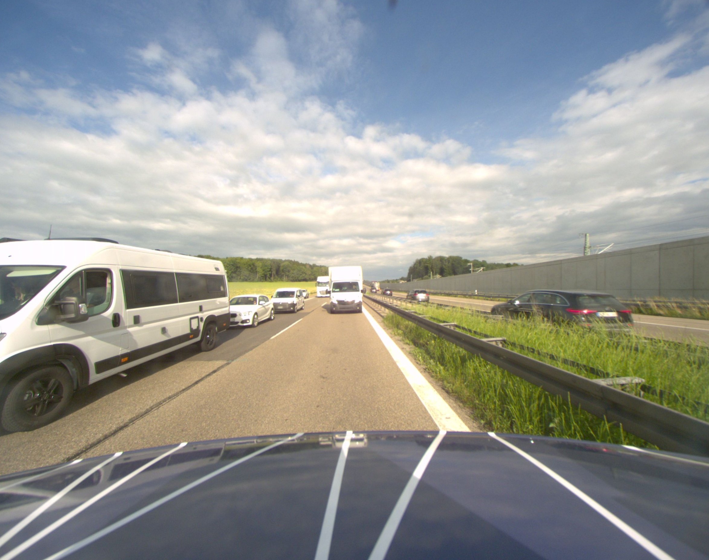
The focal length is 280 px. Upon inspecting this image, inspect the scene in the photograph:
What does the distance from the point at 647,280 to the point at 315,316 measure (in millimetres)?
27715

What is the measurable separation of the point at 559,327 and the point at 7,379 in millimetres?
8259

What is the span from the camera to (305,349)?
7720mm

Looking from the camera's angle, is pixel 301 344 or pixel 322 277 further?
pixel 322 277

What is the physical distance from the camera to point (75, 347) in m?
3.63

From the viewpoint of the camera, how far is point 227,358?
273 inches

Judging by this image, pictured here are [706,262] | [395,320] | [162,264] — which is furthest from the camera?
[706,262]

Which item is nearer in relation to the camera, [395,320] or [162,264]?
[162,264]

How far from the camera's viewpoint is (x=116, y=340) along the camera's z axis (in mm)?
4293

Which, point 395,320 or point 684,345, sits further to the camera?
point 395,320

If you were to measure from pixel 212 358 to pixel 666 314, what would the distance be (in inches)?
399

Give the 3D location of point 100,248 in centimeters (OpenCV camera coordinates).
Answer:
(-430, -53, 463)

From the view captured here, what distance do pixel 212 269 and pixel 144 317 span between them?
9.96 ft

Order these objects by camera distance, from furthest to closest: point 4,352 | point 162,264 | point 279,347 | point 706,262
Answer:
point 706,262 > point 279,347 > point 162,264 > point 4,352

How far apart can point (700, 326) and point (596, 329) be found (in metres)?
2.07

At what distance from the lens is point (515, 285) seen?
41.8 metres

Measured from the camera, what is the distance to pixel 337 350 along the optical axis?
749 centimetres

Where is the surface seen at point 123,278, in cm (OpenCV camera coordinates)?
(-389, -2, 459)

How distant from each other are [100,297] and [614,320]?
26.1 feet

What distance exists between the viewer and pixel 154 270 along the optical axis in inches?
212

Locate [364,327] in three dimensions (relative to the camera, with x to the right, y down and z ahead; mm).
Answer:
(412, 2017, 11460)

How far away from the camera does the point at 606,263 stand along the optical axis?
27.2m

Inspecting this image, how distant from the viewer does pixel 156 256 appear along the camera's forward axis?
5.95m
